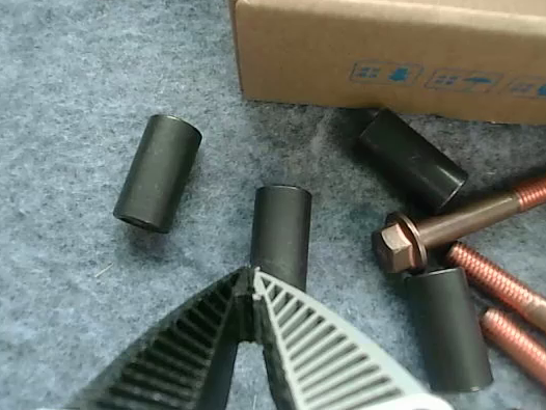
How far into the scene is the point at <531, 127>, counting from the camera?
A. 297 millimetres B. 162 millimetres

B

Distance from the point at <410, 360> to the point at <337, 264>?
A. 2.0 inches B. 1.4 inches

B

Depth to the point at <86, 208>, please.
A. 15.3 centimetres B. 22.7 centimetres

A

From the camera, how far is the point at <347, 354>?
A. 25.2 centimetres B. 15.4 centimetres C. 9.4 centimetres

C

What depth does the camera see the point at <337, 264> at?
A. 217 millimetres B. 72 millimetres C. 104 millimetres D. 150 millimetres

D

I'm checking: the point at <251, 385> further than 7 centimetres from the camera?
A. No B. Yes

B

